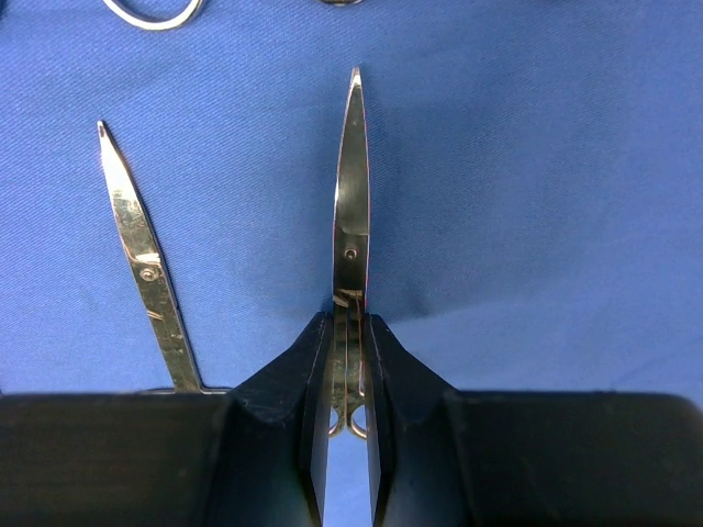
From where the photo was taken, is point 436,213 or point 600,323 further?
point 600,323

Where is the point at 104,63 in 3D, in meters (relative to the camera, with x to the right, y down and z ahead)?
(-0.058, -0.047, 0.101)

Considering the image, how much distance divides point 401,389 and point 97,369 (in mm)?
136

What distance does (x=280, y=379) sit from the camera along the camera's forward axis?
0.285 ft

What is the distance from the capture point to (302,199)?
125mm

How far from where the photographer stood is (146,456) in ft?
0.101

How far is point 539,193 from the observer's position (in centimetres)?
12.9

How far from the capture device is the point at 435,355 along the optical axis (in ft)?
0.555

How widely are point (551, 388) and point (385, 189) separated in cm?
12.5

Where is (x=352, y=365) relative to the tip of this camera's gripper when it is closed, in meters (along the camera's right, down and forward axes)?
(0.004, 0.018, 0.004)

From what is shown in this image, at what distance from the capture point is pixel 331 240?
0.135 metres

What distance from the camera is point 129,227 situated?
127mm

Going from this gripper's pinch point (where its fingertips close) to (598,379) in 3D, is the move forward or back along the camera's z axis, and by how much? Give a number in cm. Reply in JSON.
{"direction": "forward", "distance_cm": 3.6}

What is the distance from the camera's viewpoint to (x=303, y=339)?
11.4 cm

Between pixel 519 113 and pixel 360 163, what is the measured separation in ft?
0.143

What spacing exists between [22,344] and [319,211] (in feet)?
0.393

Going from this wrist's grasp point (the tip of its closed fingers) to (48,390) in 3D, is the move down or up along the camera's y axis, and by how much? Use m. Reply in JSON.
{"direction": "down", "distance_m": 0.032}

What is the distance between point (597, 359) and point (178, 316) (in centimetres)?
16.5

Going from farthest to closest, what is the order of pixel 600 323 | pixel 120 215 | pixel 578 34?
pixel 600 323 > pixel 120 215 > pixel 578 34

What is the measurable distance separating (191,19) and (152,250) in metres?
0.067

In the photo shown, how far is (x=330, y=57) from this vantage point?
103mm

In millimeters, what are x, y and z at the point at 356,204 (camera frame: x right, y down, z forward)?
(2, -16, 124)

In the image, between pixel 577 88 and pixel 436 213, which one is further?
pixel 436 213

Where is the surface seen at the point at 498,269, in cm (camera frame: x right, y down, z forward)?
(5.0, 0.2, 14.5)

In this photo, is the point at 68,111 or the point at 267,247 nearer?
the point at 68,111

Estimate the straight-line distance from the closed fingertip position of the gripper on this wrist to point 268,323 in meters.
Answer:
0.026

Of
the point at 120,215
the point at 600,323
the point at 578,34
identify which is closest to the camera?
the point at 578,34
